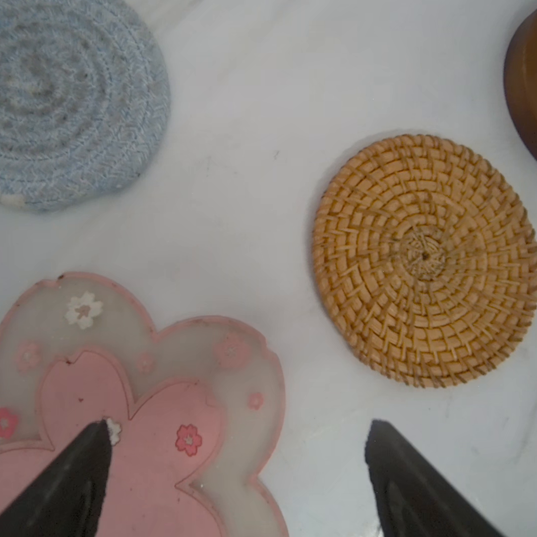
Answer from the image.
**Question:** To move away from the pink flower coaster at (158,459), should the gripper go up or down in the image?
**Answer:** up

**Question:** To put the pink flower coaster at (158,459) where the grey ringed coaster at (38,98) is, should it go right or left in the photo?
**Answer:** left

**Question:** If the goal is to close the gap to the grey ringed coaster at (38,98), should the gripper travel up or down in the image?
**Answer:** up

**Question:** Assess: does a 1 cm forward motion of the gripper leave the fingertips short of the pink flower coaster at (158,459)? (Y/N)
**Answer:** Y.

